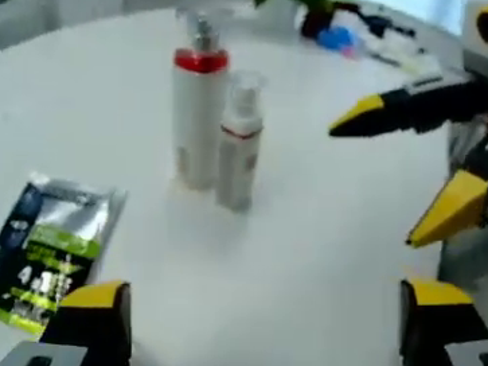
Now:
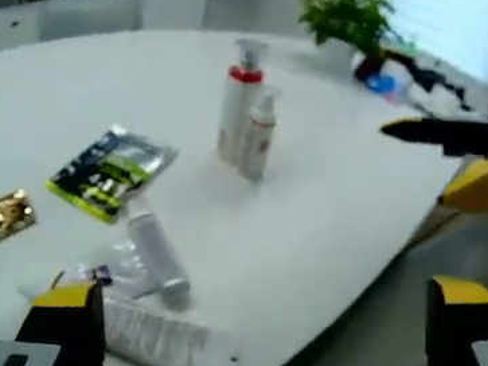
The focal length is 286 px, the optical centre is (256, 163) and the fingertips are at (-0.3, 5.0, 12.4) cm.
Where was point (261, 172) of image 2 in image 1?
[248, 197]
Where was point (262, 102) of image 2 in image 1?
[239, 101]
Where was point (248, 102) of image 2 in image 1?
[215, 104]
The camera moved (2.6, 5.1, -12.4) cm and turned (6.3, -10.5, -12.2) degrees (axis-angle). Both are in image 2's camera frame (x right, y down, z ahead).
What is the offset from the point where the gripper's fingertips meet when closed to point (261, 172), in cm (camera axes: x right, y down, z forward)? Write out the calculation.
In image 1: (248, 197)
Lens distortion: small
Corrected for the turn = (248, 197) rotated by (-6.3, 10.5, 12.2) degrees = (290, 233)
Parallax in y = 233 − 172 = 61 px
Pixels from centre = 233 − 163 = 70 px
Depth = (focal length × move down − pixels from centre × move ahead) / parallax = (286 × 5.1 − 70 × (-12.4)) / 61 = (1458.6 − (-868)) / 61 = 2326.6 / 61 = 38.1 cm
Right of the camera = (x − centre x) × depth / focal length = (261 − 256) × 38.1 / 286 = 0.7 cm
Down from the camera = (y − centre y) × depth / focal length = (172 − 163) × 38.1 / 286 = 1.2 cm
Offset = (right, down, depth) − fingertips = (0.7, 1.2, 38.1) − (-0.3, 5.0, 12.4) = (1.0, -3.8, 25.7) cm
Would the fingertips close on that exact spot? no
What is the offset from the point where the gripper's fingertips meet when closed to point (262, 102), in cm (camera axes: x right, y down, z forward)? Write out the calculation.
In image 1: (239, 101)
Lens distortion: small
Corrected for the turn = (239, 101) rotated by (-6.3, 10.5, 12.2) degrees = (301, 136)
Parallax in x = 301 − 262 = 39 px
Pixels from centre = 301 − 256 = 45 px
Depth = (focal length × move right − pixels from centre × move ahead) / parallax = (286 × 2.6 − 45 × (-12.4)) / 39 = (743.6 − (-558)) / 39 = 1301.6 / 39 = 33.4 cm
Right of the camera = (x − centre x) × depth / focal length = (262 − 256) × 33.4 / 286 = 0.7 cm
Down from the camera = (y − centre y) × depth / focal length = (102 − 163) × 33.4 / 286 = -7.1 cm
Offset = (right, down, depth) − fingertips = (0.7, -7.1, 33.4) − (-0.3, 5.0, 12.4) = (1.0, -12.1, 21.0) cm
Would the fingertips close on that exact spot? no
